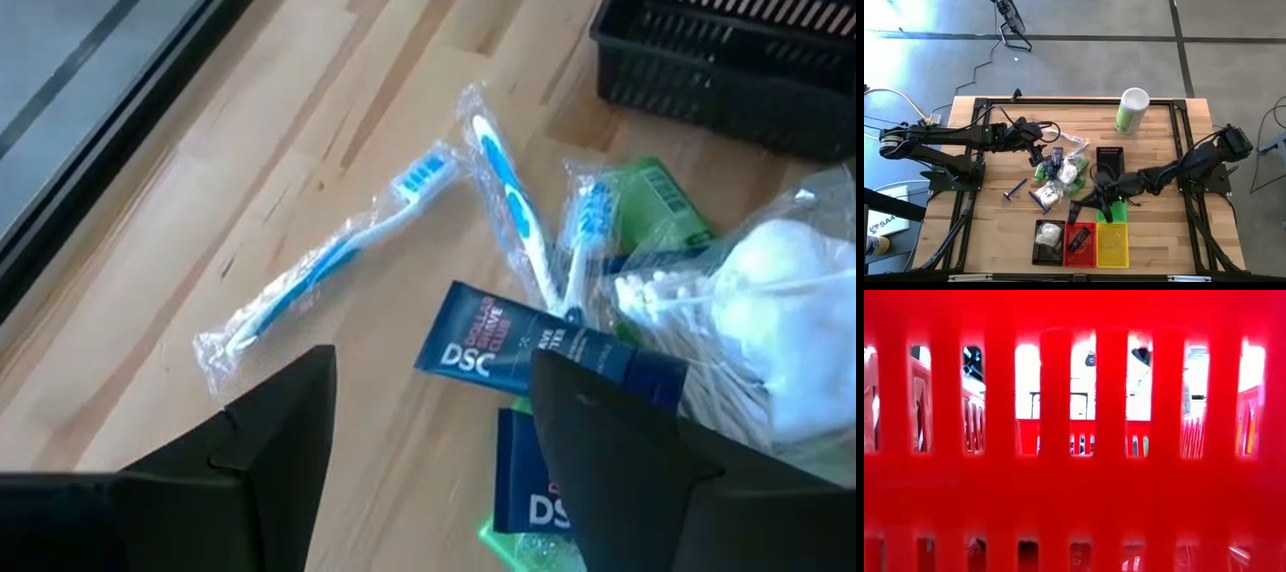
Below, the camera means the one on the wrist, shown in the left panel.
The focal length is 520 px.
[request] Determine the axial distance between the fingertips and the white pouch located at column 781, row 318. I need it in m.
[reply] 0.071 m.
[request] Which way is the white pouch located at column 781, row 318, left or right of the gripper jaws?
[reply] Right.
